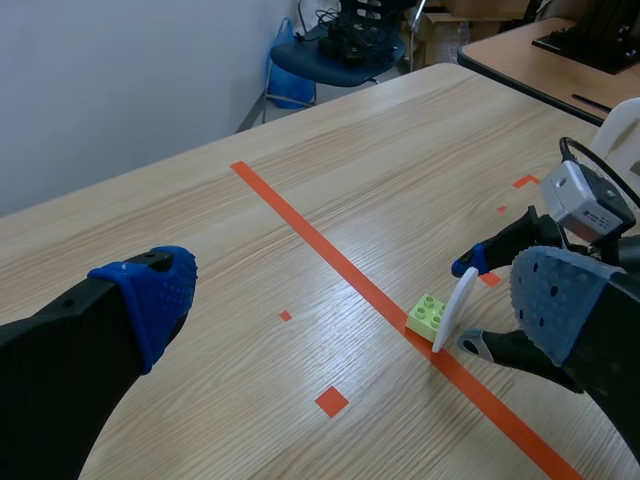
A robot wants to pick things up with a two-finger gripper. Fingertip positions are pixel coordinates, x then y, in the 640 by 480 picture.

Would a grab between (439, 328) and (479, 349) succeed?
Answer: No

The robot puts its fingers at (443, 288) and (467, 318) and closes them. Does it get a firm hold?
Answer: Yes

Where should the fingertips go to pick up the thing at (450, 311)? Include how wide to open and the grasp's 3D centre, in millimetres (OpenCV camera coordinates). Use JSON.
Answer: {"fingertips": [[436, 292], [470, 317]], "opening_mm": 33, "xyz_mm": [108, 48, 325]}

